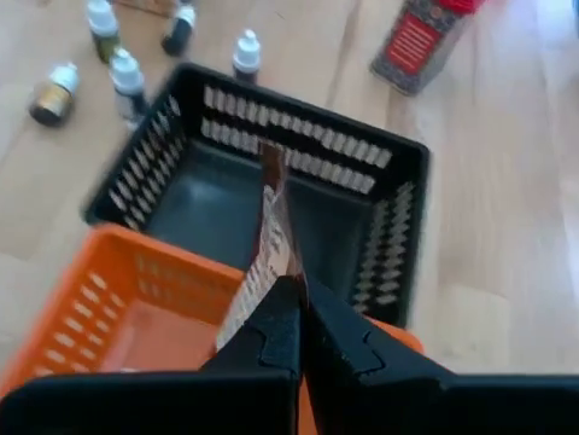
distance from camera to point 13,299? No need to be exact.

Point 13,299 sits about 19 cm away.

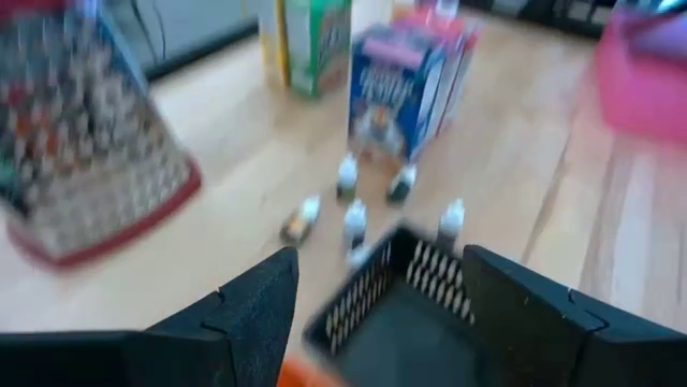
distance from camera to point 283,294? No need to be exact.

Point 283,294 sits about 9 cm away.

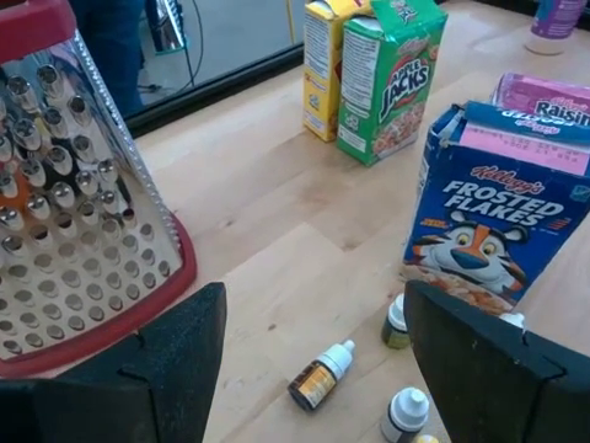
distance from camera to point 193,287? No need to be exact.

Point 193,287 sits about 28 cm away.

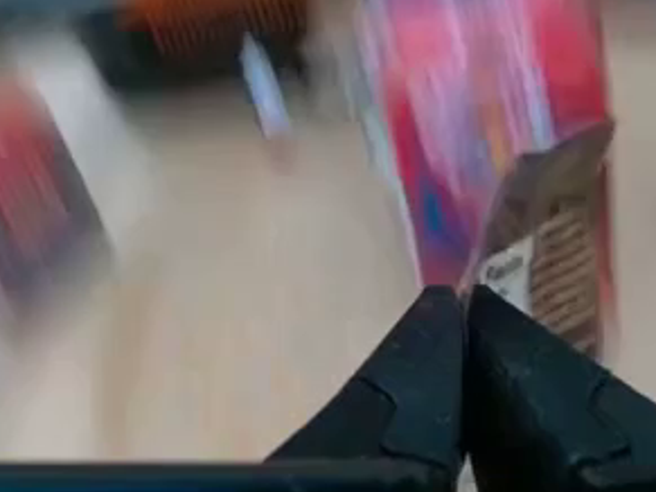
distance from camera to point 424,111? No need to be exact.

Point 424,111 sits about 23 cm away.

